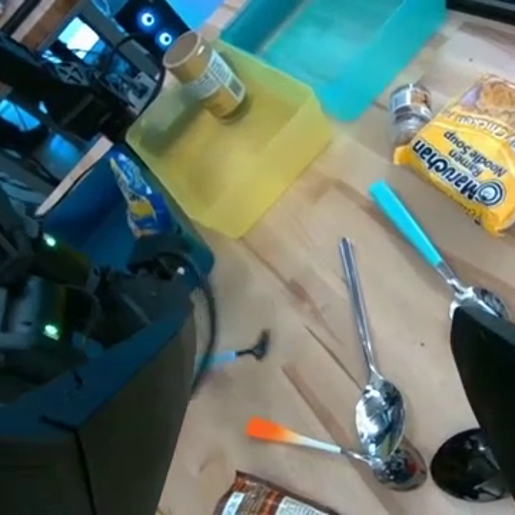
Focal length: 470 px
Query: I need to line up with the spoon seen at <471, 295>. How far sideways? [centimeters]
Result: Lining my fingers up with the spoon seen at <471, 295> takes a sideways move of 13.0 cm right.
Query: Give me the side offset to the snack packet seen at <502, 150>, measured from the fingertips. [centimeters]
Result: With respect to the gripper tips, the lateral displacement of the snack packet seen at <502, 150> is 15.7 cm right.
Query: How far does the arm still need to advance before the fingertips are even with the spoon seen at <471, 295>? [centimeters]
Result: In the gripper's forward direction, the gap from the tips to the spoon seen at <471, 295> measures 23.1 cm.
